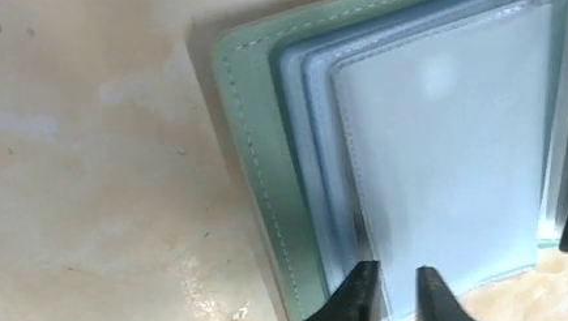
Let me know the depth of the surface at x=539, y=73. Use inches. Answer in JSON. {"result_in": 5.4}
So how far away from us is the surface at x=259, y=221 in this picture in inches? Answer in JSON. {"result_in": 5.4}
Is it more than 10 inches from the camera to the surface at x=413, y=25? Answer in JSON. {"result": false}
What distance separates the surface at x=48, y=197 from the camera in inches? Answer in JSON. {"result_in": 4.8}
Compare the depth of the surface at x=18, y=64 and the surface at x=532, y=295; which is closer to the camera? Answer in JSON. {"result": "surface at x=18, y=64"}
